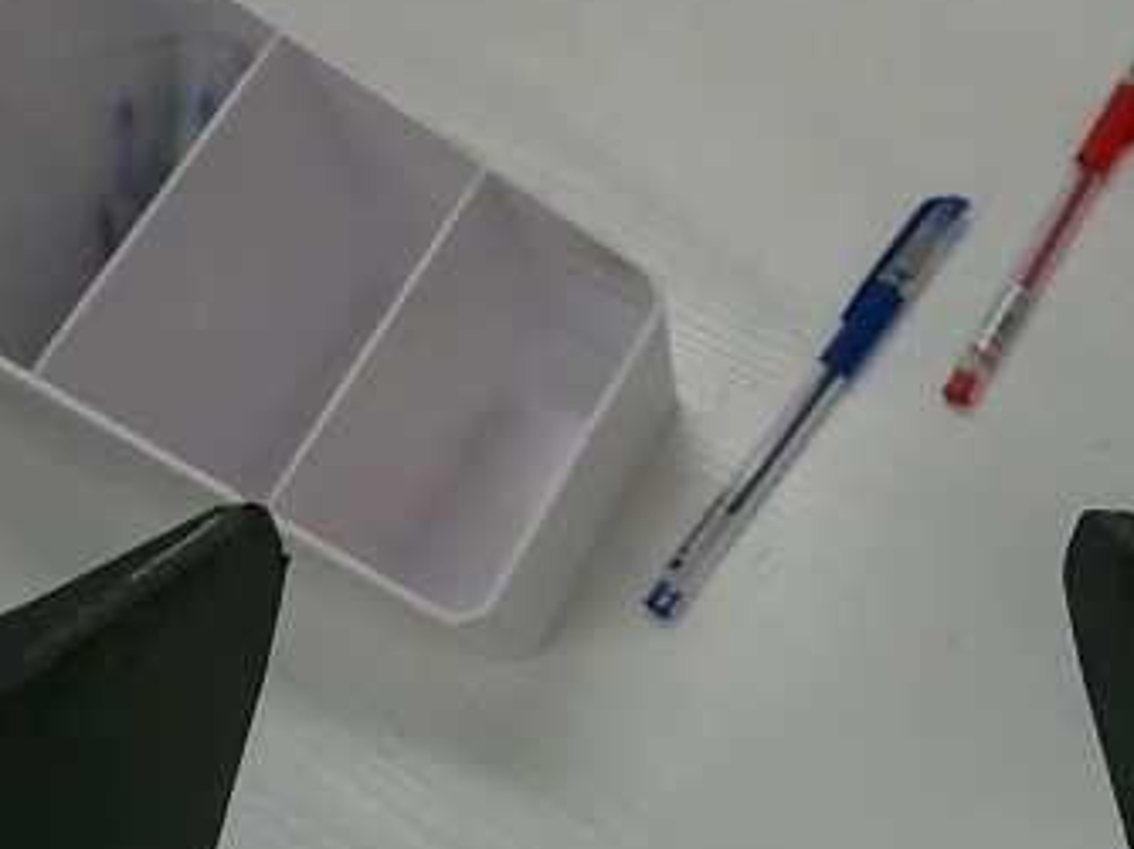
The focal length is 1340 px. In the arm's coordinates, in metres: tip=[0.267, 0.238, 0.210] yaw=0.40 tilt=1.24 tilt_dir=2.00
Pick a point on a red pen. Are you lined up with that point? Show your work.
Red pen: pixel (1074, 205)
Spot straight below the gripper: (730, 741)
Gap right in the picture ≈ 0.102 m
Gap up in the picture ≈ 0.149 m
Picture right, in the arm's axes = (cos(yaw), sin(yaw)) = (cos(0.40), sin(0.40)) = (0.921, 0.389)
Picture up, in the arm's axes = (-sin(yaw), cos(yaw)) = (-0.389, 0.921)
Move = gap right · picture right + gap up · picture up = 0.102 · (0.921, 0.389) + 0.149 · (-0.389, 0.921) = (0.036, 0.177) m
Goal = tip + move = (0.267, 0.238) + (0.036, 0.177) = (0.303, 0.415) m
Length of the move = √(0.036² + 0.177²) = 0.181 m
Lined up (within 0.02 m)? 0.181 ≥ 0.02, so no
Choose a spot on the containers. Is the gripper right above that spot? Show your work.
Containers: pixel (558, 497)
Spot straight below the gripper: (730, 741)
Gap right in the picture ≈ -0.035 m
Gap up in the picture ≈ 0.045 m
Picture right, in the arm's axes = (cos(yaw), sin(yaw)) = (cos(0.40), sin(0.40)) = (0.921, 0.389)
Picture up, in the arm's axes = (-sin(yaw), cos(yaw)) = (-0.389, 0.921)
Move = gap right · picture right + gap up · picture up = -0.035 · (0.921, 0.389) + 0.045 · (-0.389, 0.921) = (-0.050, 0.028) m
Goal = tip + move = (0.267, 0.238) + (-0.050, 0.028) = (0.217, 0.266) m
Length of the move = √((-0.050)² + 0.028²) = 0.057 m
Lined up (within 0.02 m)? 0.057 ≥ 0.02, so no
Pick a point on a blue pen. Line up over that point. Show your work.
Blue pen: pixel (819, 402)
Spot straight below the gripper: (730, 741)
Gap right in the picture ≈ 0.026 m
Gap up in the picture ≈ 0.091 m
Picture right, in the arm's axes = (cos(yaw), sin(yaw)) = (cos(0.40), sin(0.40)) = (0.921, 0.389)
Picture up, in the arm's axes = (-sin(yaw), cos(yaw)) = (-0.389, 0.921)
Move = gap right · picture right + gap up · picture up = 0.026 · (0.921, 0.389) + 0.091 · (-0.389, 0.921) = (-0.011, 0.094) m
Goal = tip + move = (0.267, 0.238) + (-0.011, 0.094) = (0.256, 0.332) m
Length of the move = √((-0.011)² + 0.094²) = 0.095 m
Already lined up (within 0.02 m)? 0.095 ≥ 0.02, so no
